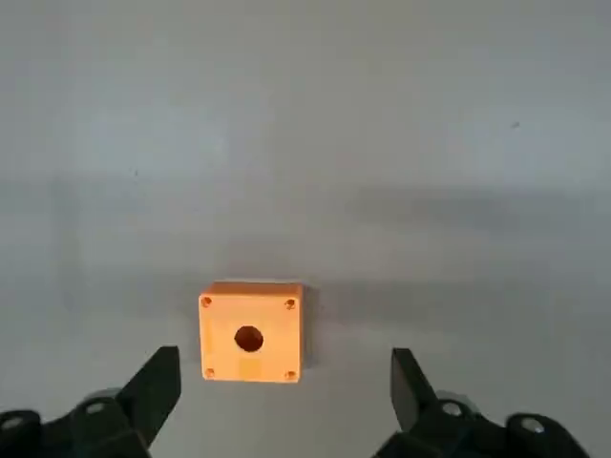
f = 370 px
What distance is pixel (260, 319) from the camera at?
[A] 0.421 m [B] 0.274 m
B

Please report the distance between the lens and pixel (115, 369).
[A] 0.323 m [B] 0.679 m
A

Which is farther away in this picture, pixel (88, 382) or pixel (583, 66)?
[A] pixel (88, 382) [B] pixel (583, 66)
A

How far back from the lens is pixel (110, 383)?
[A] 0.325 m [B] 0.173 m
A

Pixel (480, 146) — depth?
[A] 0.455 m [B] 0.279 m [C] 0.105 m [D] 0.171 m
B

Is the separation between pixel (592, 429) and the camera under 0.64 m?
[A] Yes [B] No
A

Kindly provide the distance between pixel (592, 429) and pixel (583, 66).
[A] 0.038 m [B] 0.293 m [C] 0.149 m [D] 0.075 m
B

